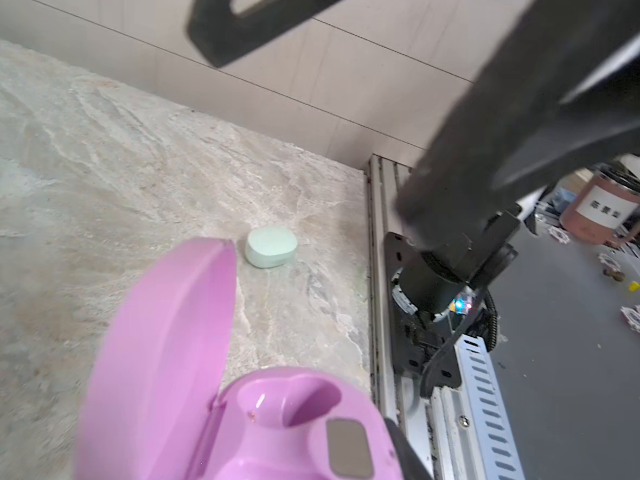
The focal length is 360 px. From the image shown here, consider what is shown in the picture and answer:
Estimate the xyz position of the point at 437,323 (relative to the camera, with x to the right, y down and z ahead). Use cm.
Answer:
(12.8, 8.7, 41.7)

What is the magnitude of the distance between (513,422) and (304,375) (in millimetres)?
376

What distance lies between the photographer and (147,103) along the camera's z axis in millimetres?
545

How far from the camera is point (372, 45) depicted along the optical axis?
0.571m

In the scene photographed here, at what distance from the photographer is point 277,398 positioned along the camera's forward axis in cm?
8.2

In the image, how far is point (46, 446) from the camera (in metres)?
0.232

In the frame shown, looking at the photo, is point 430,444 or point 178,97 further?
point 178,97

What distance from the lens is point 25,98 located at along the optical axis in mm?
458

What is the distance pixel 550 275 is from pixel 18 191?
0.714m

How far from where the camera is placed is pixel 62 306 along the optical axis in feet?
0.968

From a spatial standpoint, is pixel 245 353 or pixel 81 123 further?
pixel 81 123

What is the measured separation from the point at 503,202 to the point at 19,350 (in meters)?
0.336

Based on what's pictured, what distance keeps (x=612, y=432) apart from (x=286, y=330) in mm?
364

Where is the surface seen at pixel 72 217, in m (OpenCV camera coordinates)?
(-0.257, -0.022, 0.358)

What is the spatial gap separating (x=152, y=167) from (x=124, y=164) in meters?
0.032

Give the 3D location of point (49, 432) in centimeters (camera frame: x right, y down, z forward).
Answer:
(-18.4, 12.2, 23.7)

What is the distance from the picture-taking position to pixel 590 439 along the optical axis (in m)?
0.397

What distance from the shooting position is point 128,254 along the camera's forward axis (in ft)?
1.153

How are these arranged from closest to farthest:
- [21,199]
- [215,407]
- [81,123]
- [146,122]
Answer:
[215,407]
[21,199]
[81,123]
[146,122]

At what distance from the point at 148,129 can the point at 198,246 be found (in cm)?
50.4

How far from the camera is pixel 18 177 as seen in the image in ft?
1.204

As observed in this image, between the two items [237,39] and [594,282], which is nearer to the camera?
[237,39]

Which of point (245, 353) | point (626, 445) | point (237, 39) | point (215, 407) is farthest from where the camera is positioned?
point (626, 445)
